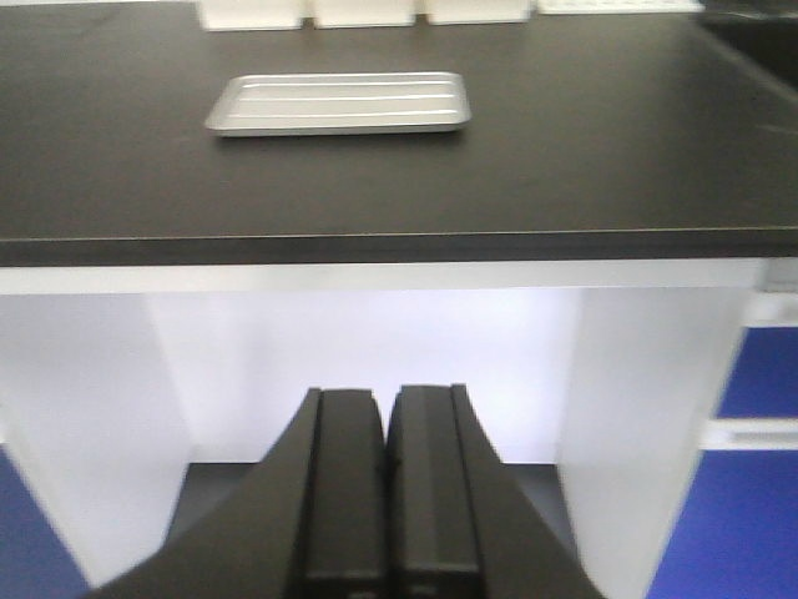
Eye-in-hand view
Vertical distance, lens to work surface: 22.2 cm
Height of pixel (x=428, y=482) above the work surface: 14.4 cm
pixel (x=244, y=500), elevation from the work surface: 15.1 cm
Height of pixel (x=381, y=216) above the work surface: 0.0 cm
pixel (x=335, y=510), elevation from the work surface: 14.3 cm
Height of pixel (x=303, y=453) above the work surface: 14.5 cm
